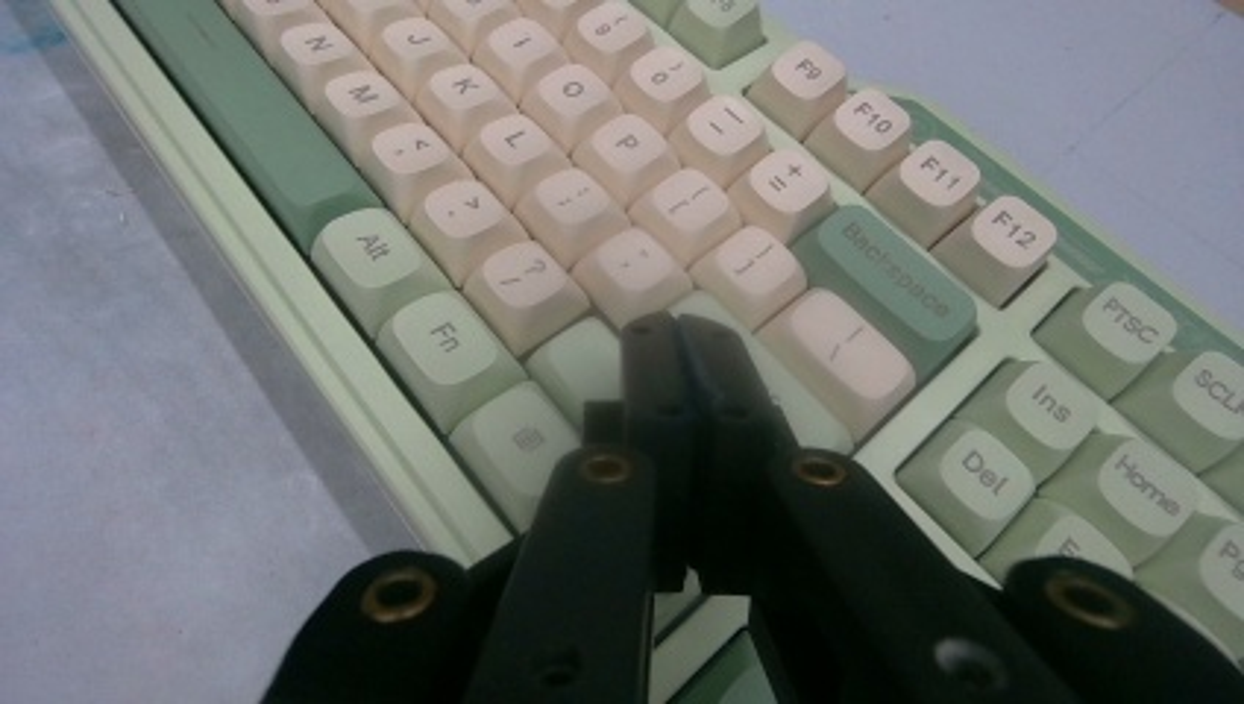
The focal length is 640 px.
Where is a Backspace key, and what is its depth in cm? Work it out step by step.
Location: (893, 277)
Opposite edges: (819, 228), (954, 346)
Size in pixels = sqrt((954 - 819)^2 + (346 - 228)^2) = 179 px
Actual size ≈ 3.4 cm
Distance = focal length * actual size / size in pixels = 640 * 3.4 / 179 = 12.2 cm
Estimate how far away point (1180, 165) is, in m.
0.21
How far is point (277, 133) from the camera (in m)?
0.13
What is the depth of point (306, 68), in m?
0.14
